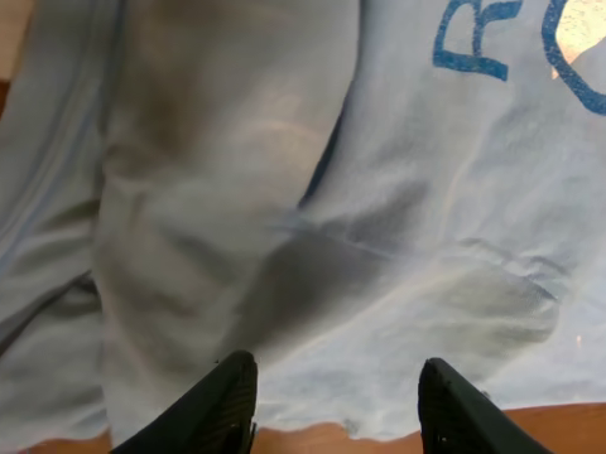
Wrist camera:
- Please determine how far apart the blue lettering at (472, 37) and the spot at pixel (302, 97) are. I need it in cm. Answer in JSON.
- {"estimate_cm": 6.5}
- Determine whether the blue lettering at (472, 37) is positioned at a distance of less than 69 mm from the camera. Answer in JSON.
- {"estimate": false}
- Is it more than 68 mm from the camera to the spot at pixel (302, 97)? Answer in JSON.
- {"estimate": true}
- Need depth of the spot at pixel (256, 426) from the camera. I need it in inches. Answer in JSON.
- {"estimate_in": 8.9}
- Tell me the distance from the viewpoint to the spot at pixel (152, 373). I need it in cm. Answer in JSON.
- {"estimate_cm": 17.8}
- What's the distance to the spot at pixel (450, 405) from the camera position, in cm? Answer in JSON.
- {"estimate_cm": 7.0}
